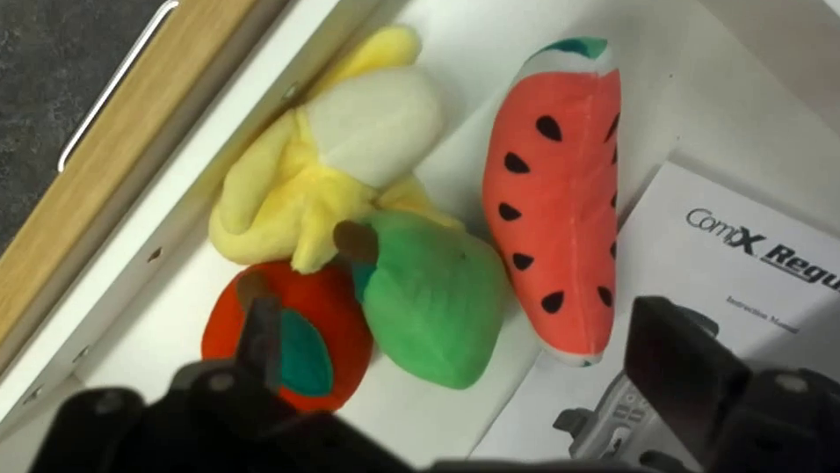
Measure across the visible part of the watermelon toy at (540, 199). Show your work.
Actual span ≈ 5.2 cm
Opposite edges: (483, 198), (615, 202)
Apparent span = √((615 - 483)² + (202 - 198)²) = 132 px
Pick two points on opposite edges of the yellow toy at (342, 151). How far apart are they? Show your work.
Actual span ≈ 9.1 cm
Opposite edges: (222, 189), (443, 120)
Apparent span = √((443 - 222)² + (189 - 120)²) = 232 px
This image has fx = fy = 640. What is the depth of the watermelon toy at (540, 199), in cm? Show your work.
Distance = focal length × actual span / apparent span = 640 × 5.2 / 132 = 25.2 cm
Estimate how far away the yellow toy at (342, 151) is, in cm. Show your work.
Distance = focal length × actual span / apparent span = 640 × 9.1 / 232 = 25.1 cm
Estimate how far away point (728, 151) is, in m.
0.278
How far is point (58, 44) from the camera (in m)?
1.101
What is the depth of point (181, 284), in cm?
36.0
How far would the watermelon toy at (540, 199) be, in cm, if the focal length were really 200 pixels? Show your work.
Distance = focal length × actual span / apparent span = 200 × 5.2 / 132 = 7.9 cm
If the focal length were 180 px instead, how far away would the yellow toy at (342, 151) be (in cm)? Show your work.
Distance = focal length × actual span / apparent span = 180 × 9.1 / 232 = 7.1 cm
